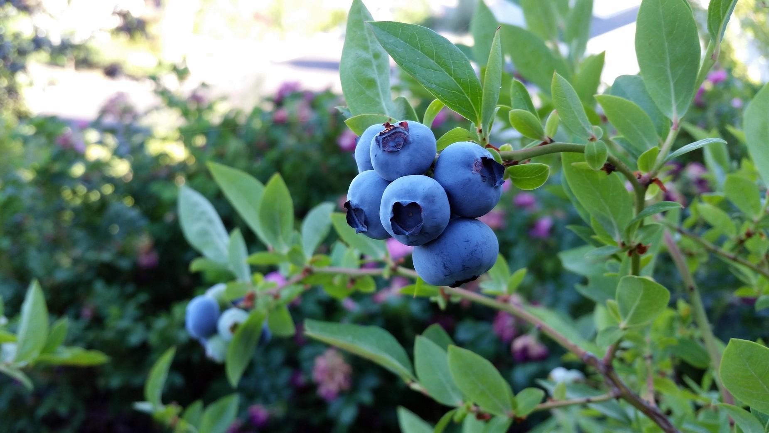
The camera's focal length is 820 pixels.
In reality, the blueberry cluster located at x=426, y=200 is 3 cm wide.
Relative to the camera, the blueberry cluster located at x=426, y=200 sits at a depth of 13 cm.
